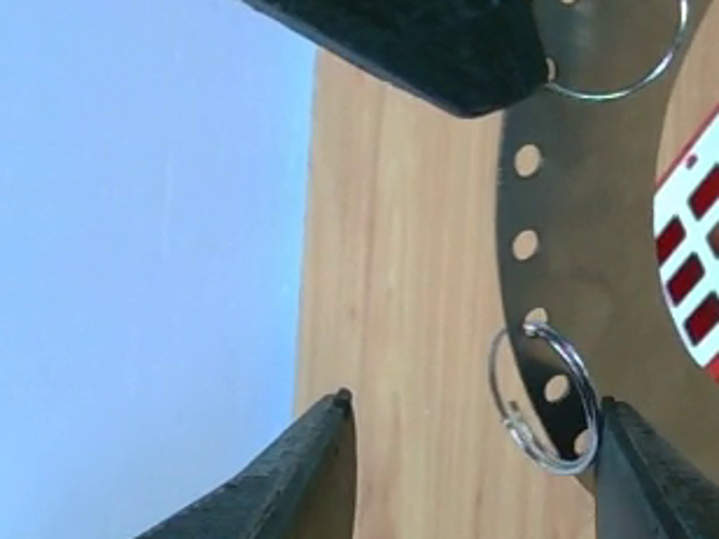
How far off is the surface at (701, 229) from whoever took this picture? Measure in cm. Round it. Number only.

28

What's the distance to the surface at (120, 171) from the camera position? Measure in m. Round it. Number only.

0.67

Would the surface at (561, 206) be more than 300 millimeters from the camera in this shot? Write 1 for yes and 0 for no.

0

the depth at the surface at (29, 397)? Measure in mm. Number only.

654

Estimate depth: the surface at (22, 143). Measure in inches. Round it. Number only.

26

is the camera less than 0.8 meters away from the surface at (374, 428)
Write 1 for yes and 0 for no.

1

